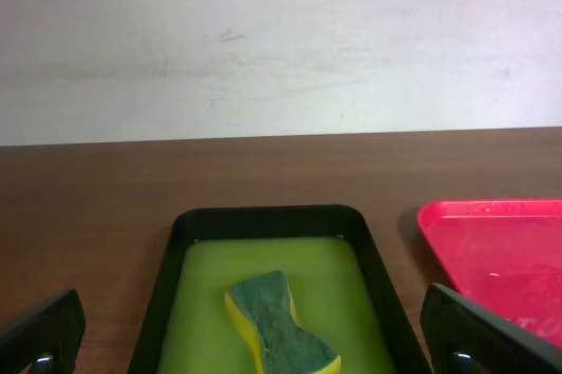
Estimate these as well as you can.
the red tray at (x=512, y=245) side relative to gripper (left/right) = right
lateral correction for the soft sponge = 2.4 cm right
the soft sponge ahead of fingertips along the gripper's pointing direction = 8.7 cm
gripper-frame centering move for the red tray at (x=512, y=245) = 26.7 cm right, 14.2 cm down
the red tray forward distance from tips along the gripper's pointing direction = 22.0 cm
